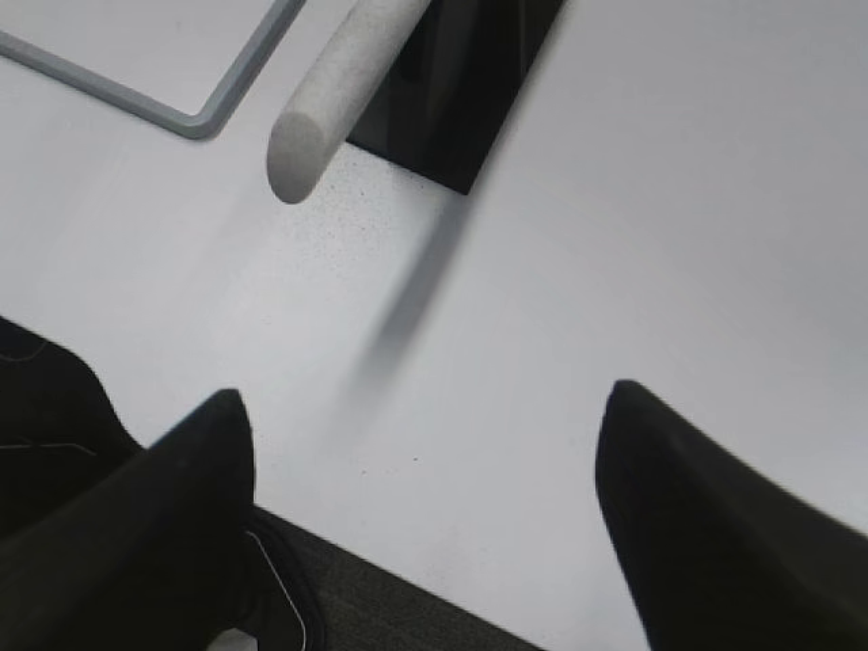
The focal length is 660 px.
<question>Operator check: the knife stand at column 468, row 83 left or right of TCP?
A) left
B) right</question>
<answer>B)</answer>
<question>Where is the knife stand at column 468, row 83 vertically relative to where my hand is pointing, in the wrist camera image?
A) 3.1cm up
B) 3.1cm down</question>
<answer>A)</answer>
